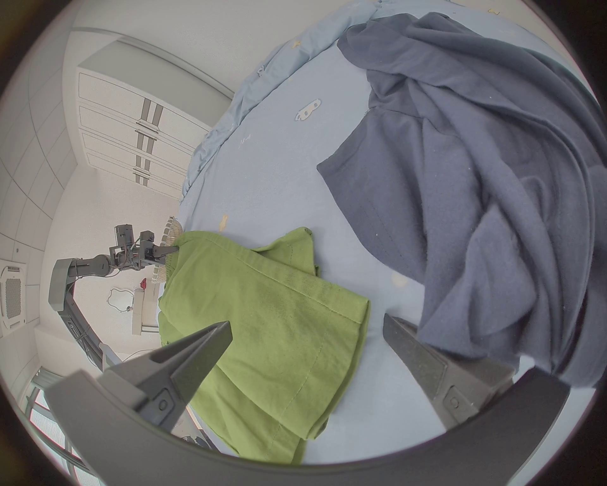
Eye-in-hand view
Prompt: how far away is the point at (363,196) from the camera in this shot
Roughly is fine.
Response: about 10 centimetres

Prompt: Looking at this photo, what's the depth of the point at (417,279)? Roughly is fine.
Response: about 7 centimetres

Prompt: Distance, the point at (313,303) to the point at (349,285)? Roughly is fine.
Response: about 3 centimetres

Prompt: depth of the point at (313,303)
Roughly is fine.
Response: about 11 centimetres

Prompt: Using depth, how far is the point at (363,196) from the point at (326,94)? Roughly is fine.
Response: about 21 centimetres

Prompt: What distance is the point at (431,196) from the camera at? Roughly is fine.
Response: about 6 centimetres

